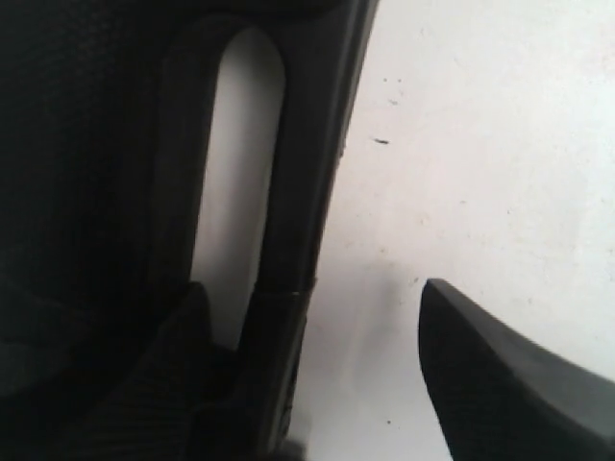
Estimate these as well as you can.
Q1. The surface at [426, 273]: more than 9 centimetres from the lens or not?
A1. yes

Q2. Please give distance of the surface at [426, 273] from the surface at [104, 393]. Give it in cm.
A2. Around 9.7 centimetres, point to point.

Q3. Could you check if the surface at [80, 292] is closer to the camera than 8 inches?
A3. yes

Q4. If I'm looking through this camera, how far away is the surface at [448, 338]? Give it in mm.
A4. Estimated at 99 millimetres.

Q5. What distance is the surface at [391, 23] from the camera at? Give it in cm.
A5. The depth is 12.4 centimetres.

